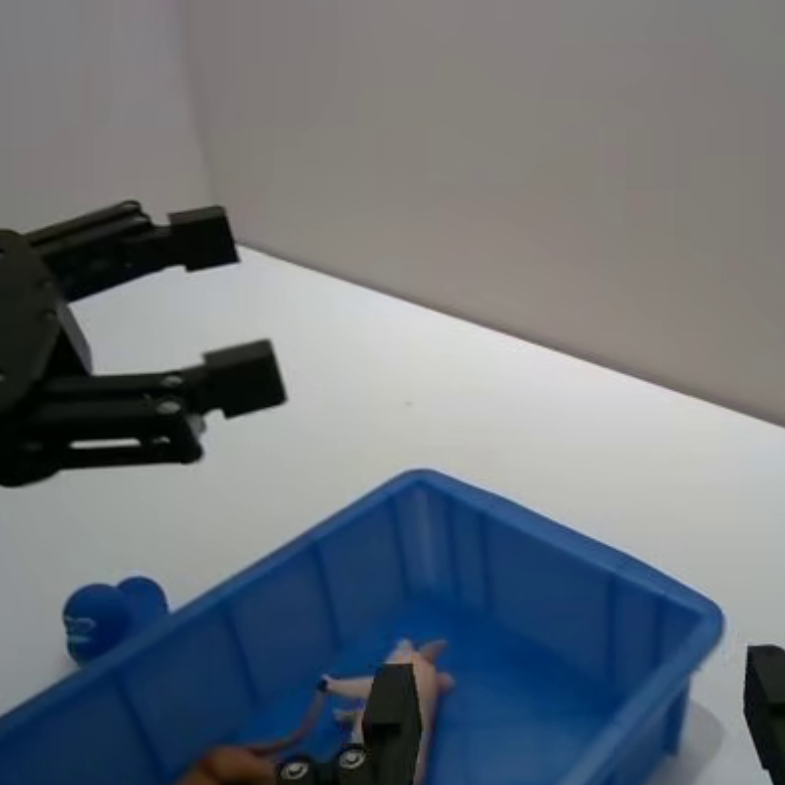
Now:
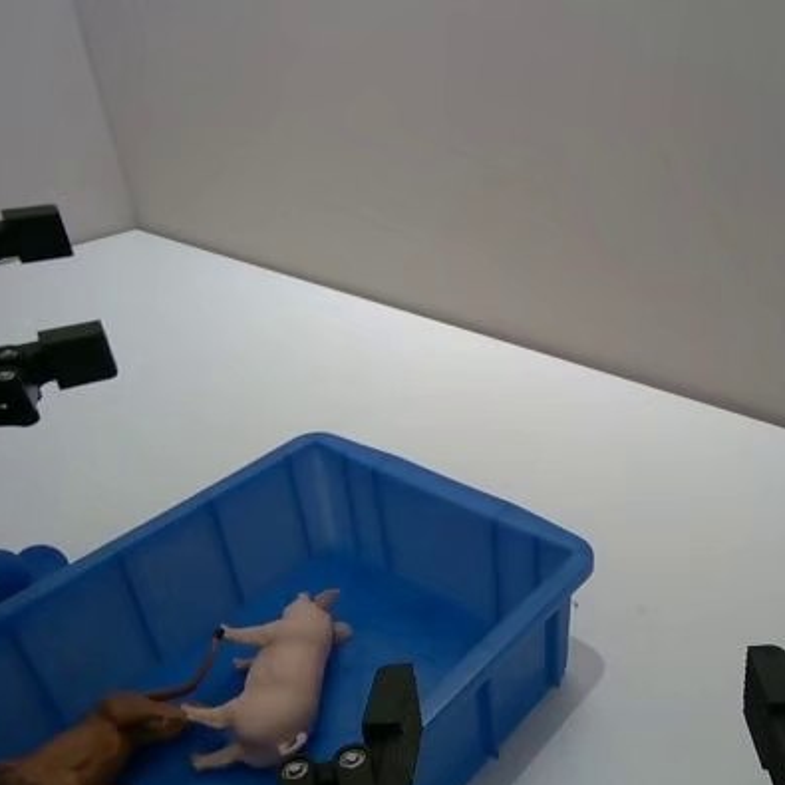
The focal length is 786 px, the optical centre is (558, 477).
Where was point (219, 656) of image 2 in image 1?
[322, 710]
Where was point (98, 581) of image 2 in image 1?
[202, 626]
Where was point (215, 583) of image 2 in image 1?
[315, 626]
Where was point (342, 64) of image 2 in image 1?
[440, 78]
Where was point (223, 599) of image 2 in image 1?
[322, 643]
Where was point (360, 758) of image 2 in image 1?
on the gripper
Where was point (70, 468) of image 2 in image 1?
[164, 489]
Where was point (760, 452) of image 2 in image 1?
out of view
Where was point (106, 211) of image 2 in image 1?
hidden
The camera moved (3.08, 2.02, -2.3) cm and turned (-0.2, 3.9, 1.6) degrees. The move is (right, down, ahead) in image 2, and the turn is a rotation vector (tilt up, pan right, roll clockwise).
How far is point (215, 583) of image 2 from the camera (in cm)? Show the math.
In image 1: (315, 626)
Lens distortion: small
Without the rotation = (315, 626) rotated by (0.2, -3.9, -1.6) degrees = (260, 634)
Shift in y = 634 - 583 = 51 px
Pixels from centre = 634 - 477 = 157 px
Depth = (focal length * move down - pixels from centre * move ahead) / shift = (786 * 2.02 - 157 * (-2.3)) / 51 = (1587.72 - (-361.1)) / 51 = 1948.82 / 51 = 38.2 cm
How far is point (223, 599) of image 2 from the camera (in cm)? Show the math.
In image 1: (322, 643)
Lens distortion: small
Without the rotation = (322, 643) rotated by (0.2, -3.9, -1.6) degrees = (267, 651)
Shift in y = 651 - 599 = 52 px
Pixels from centre = 651 - 477 = 174 px
Depth = (focal length * move down - pixels from centre * move ahead) / shift = (786 * 2.02 - 174 * (-2.3)) / 52 = (1587.72 - (-400.2)) / 52 = 1987.92 / 52 = 38.2 cm
